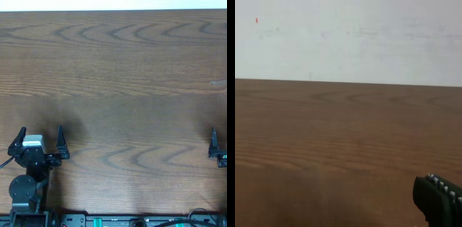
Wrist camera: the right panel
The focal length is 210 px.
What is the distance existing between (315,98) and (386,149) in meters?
0.233

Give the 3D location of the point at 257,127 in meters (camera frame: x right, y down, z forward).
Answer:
(-0.181, 0.028, 0.388)

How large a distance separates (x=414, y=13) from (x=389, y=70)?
0.156 meters

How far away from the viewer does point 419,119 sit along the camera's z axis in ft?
1.553

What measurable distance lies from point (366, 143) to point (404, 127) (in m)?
0.105

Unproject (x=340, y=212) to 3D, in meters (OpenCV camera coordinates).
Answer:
(-0.011, 0.125, 0.260)

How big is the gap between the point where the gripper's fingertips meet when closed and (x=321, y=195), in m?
0.200

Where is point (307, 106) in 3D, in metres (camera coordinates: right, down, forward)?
(-0.098, -0.016, 0.476)

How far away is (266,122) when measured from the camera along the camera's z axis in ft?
1.331

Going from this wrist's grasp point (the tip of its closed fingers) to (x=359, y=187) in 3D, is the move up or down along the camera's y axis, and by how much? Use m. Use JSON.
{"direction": "down", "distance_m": 0.072}

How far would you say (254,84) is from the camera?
0.560 metres

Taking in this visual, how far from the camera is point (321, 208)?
0.261 m

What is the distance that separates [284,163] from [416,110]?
33.5cm

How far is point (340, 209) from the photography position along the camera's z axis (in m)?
0.263

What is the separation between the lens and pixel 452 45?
58.7 cm

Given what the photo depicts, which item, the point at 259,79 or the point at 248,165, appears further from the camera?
the point at 259,79

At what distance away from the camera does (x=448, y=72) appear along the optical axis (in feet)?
2.057

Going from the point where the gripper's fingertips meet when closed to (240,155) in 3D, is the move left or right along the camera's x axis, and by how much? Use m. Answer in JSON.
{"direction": "left", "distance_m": 0.166}

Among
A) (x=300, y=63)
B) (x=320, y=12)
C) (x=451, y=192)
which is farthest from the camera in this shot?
(x=300, y=63)

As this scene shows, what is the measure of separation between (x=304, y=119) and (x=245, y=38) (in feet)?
1.006

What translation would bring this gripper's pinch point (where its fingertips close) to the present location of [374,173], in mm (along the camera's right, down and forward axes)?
(53, 58, 229)

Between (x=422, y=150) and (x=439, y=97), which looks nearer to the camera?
(x=422, y=150)

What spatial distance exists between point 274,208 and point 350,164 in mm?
132

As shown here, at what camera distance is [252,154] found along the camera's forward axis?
326 mm

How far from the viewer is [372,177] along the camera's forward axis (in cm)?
31.6

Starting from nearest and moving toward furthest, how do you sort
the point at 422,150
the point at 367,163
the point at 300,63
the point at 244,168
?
the point at 244,168
the point at 367,163
the point at 422,150
the point at 300,63

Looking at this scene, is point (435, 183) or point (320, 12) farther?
point (320, 12)
